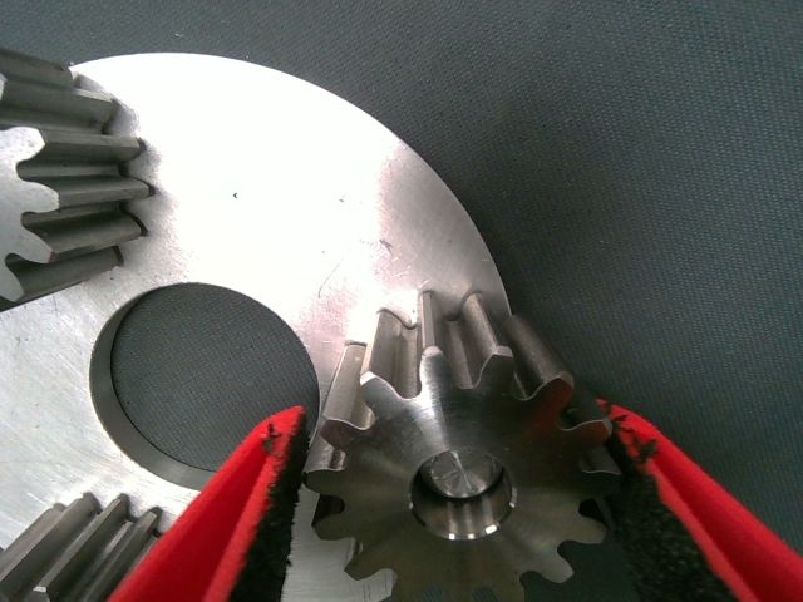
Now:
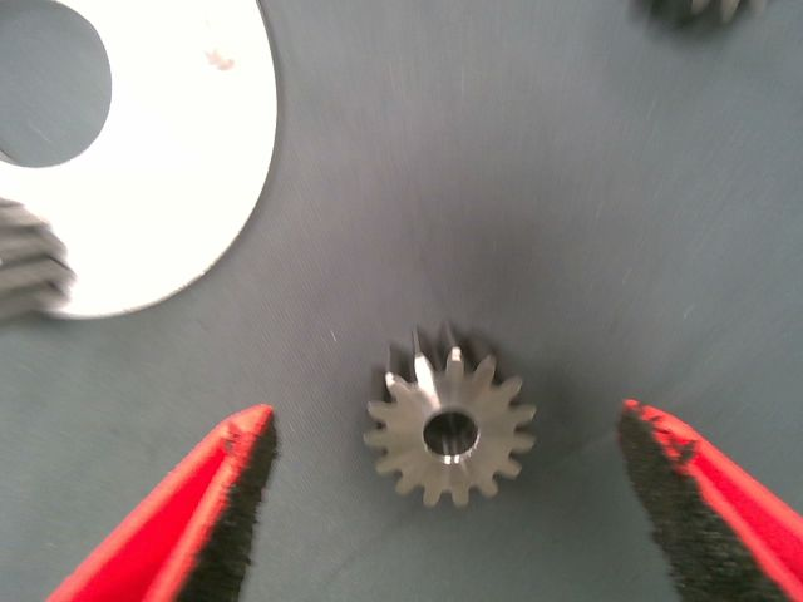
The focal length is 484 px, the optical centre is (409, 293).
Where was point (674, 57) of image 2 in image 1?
out of view
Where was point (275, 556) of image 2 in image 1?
out of view
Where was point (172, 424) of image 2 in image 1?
out of view
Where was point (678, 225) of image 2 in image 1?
out of view
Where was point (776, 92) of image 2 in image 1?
out of view
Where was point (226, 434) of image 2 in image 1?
on the gripper
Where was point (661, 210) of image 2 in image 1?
out of view
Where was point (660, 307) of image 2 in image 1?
out of view
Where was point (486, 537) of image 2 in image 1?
out of view
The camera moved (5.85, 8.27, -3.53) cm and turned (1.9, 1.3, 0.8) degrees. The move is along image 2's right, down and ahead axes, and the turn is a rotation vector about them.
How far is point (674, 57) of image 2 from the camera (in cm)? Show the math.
In image 1: out of view, so can't triangulate
Depth ≈ 15.0 cm
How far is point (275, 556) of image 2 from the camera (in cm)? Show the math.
In image 1: out of view, so can't triangulate
Depth ≈ 17.1 cm
